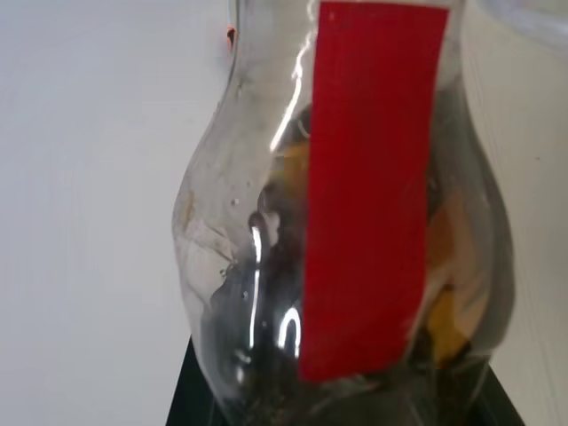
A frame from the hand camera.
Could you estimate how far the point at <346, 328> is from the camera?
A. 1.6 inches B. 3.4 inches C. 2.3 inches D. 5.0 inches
B
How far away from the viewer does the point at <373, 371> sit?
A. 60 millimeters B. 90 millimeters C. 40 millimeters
A
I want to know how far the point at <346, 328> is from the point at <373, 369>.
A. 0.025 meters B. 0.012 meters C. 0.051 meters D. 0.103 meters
A
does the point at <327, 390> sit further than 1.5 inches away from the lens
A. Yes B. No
A
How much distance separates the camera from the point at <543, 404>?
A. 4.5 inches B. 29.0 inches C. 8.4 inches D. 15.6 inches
C
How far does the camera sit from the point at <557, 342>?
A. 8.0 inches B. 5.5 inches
A
